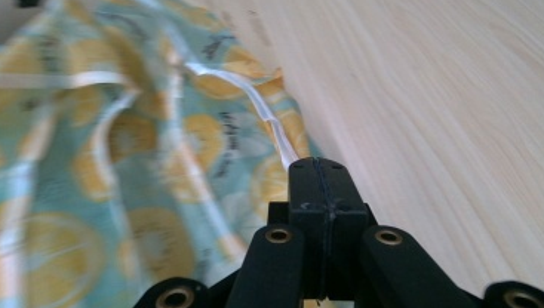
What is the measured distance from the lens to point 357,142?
0.23 metres

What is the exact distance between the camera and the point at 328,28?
0.29m

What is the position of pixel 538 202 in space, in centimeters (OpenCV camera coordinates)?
(17.0, 3.1, 19.7)

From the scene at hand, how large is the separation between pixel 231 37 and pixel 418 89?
0.509 ft

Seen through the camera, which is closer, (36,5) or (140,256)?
(140,256)

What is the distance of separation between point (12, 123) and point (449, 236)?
26.2 centimetres

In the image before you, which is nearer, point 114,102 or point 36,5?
point 114,102

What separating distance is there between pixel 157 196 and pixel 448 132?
202mm

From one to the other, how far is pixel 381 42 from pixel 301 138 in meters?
0.13

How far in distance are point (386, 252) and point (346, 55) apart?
0.23 metres

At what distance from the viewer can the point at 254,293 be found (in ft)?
0.18

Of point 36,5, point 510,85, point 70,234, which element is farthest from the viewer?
point 36,5

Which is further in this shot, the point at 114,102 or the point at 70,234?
the point at 114,102

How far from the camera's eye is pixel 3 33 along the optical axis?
1.002 feet

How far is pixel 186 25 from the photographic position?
0.27 metres

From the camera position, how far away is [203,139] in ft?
0.72

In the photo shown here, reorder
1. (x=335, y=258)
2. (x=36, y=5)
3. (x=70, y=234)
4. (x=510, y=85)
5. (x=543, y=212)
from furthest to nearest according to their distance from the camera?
(x=36, y=5), (x=510, y=85), (x=543, y=212), (x=70, y=234), (x=335, y=258)

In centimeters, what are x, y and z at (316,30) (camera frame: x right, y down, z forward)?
(4.0, -11.1, 28.8)

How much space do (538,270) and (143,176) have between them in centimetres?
23.9

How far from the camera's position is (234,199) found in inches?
7.63

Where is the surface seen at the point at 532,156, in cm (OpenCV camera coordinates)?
(17.9, 0.2, 21.4)

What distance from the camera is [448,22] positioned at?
285 millimetres

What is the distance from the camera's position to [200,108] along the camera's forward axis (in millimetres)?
232
